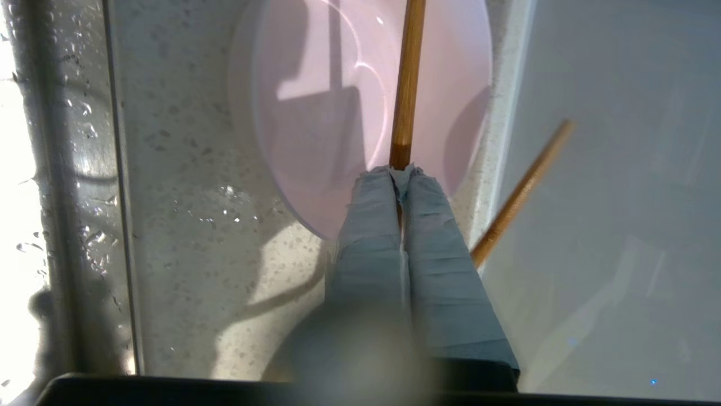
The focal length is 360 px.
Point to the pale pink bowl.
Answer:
[315,113]

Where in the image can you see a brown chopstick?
[406, 85]

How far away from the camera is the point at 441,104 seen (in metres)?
0.183

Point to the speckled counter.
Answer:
(186, 225)
